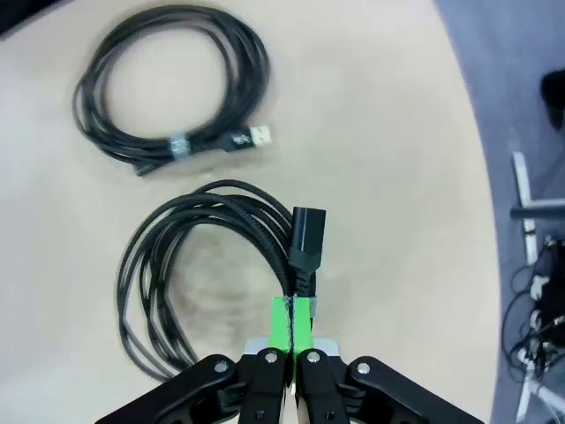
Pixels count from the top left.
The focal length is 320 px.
- At what distance from the camera does the black plug located at [306, 239] appear?
- The black plug located at [306, 239] is at a depth of 14.8cm.
- Could you figure out which of the point at [320, 410] and the point at [383, 274] is farther away?
- Ranking the point at [320, 410] and the point at [383, 274] by depth, the farther comes out as the point at [383, 274].
- What's the depth to the point at [322, 109]?
- Relative to the camera, the point at [322, 109] sits at a depth of 23.7cm.
- Give me the direct distance from the black plug located at [306, 239] to the point at [383, 274].
- The distance from the black plug located at [306, 239] to the point at [383, 274] is 12.1cm.
